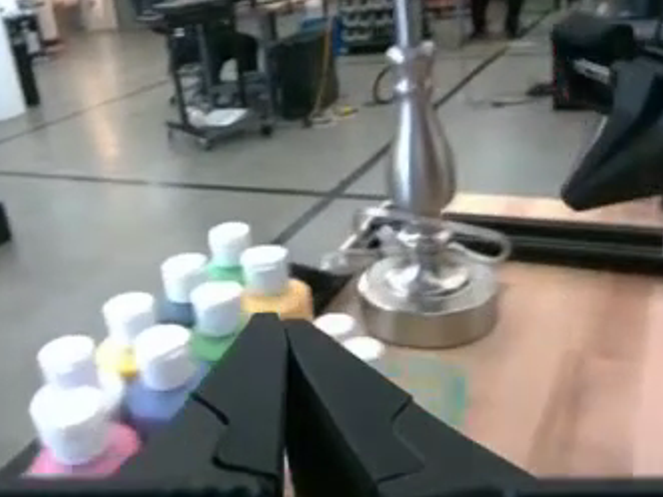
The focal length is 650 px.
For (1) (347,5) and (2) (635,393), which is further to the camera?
(1) (347,5)

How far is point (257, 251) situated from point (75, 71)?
7.218 metres

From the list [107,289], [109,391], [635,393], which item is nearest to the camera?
[109,391]

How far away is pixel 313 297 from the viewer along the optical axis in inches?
26.16

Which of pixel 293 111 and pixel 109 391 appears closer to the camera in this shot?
pixel 109 391

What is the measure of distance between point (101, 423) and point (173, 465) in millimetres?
241

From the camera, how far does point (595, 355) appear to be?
57.6 cm

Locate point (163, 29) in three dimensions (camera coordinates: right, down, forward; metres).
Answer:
(-1.216, -1.583, 4.506)

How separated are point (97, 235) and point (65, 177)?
1.180 m

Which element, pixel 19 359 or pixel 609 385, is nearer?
pixel 609 385

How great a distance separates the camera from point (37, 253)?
3061 millimetres

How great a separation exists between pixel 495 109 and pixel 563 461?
4.179m

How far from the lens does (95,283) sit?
270.6 centimetres

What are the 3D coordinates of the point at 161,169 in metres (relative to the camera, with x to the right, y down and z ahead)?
(-1.111, -0.513, 4.089)

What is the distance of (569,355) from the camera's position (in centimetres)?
57.8

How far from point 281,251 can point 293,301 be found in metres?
0.032

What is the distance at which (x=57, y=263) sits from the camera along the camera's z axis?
291.3 cm

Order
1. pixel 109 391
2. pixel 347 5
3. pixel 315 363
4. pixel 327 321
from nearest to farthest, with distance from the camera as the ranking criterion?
1. pixel 315 363
2. pixel 109 391
3. pixel 327 321
4. pixel 347 5

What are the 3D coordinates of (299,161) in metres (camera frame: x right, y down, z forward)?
(-0.209, -0.525, 3.924)

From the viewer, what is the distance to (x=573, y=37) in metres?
0.409

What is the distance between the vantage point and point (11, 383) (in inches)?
81.24

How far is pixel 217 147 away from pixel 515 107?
1.968 m

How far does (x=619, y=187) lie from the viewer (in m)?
0.361
